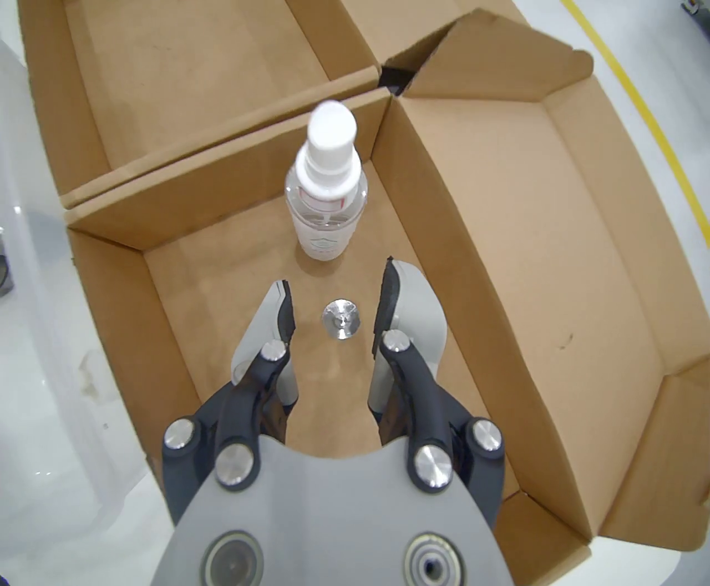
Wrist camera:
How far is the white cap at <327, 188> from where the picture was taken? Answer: The depth is 0.103 m.
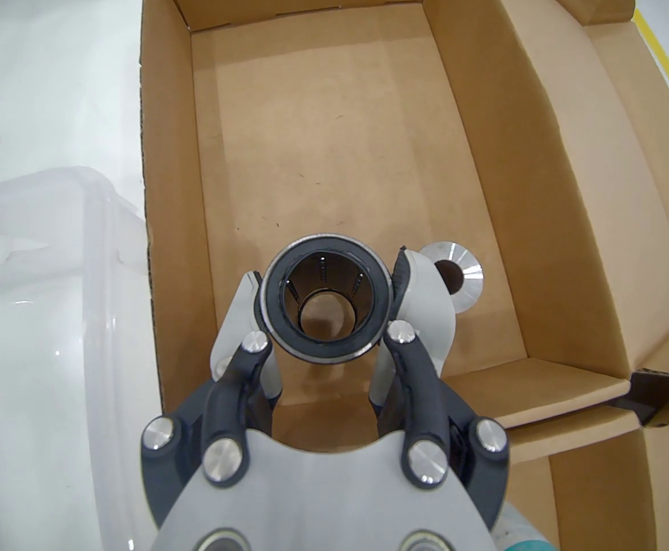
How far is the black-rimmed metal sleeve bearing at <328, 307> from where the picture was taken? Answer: The depth is 0.186 m.
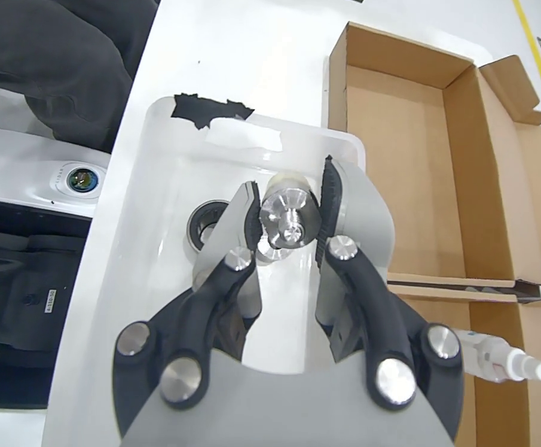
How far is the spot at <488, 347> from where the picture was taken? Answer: The depth is 0.249 m.
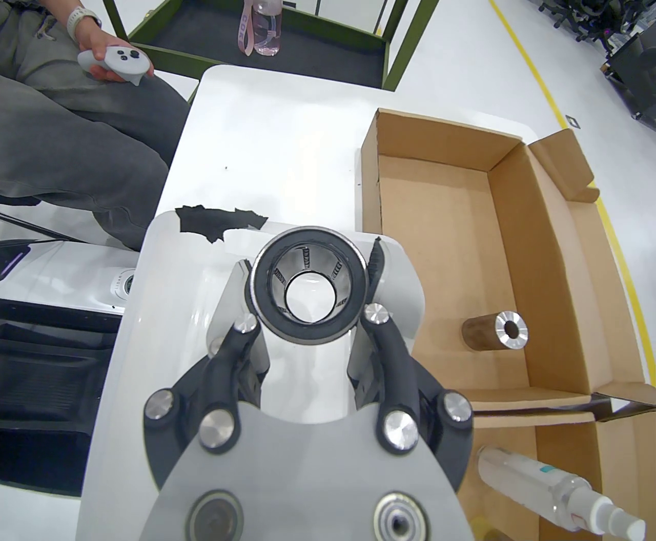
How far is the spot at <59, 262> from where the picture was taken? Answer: The depth is 0.459 m.
